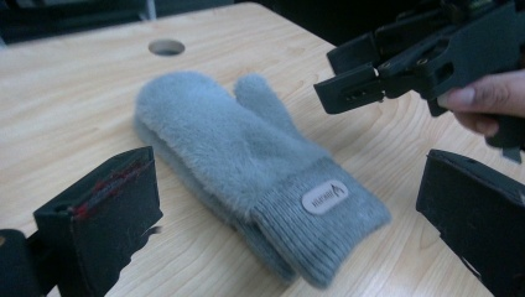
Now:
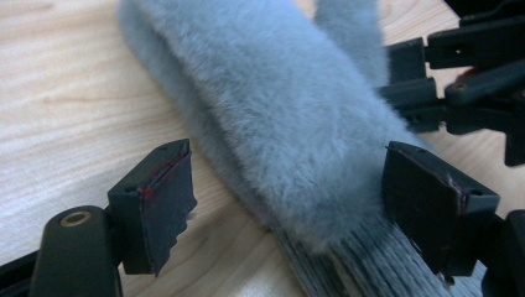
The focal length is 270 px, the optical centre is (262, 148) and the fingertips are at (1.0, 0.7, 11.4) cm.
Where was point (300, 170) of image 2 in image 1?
[231, 177]
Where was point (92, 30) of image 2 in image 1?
[119, 136]
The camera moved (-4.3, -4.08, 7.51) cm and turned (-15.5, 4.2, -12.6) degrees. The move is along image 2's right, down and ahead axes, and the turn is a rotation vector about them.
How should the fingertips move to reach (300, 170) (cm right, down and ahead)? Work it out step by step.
In image 1: (231, 177)
Lens distortion: small
With the camera's turn undone = (231, 177) rotated by (15.5, -4.2, 12.6) degrees = (213, 94)
Disparity in x = 213 - 300 = -87 px
Pixels from centre = 213 - 262 = -49 px
Depth = (focal length * move right - pixels from centre * move ahead) / disparity = (270 * (-4.3) - (-49) * 7.51) / (-87) = (-1161 - (-367.99)) / (-87) = -793.01 / (-87) = 9.1 cm
Right of the camera = (x - centre x) * depth / focal length = (300 - 262) * 9.1 / 270 = 1.3 cm
Down from the camera = (y - centre y) * depth / focal length = (170 - 148) * 9.1 / 270 = 0.7 cm
Offset = (right, down, depth) - fingertips = (1.3, 0.7, 9.1) - (1.0, 0.7, 11.4) = (0.3, 0.0, -2.3) cm
Would closing now pinch that exact spot? yes
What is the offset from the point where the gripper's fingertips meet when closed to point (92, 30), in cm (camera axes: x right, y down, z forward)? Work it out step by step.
In image 1: (119, 136)
Lens distortion: small, but the point shifts too little to triangulate reliably
Depth by eye ≈ 15.4 cm
Right of the camera ≈ -9.8 cm
Down from the camera ≈ -6.9 cm
Offset = (right, down, depth) - fingertips = (-9.8, -6.9, 15.4) - (1.0, 0.7, 11.4) = (-10.8, -7.6, 4.0) cm
Would closing now pinch that exact spot? no
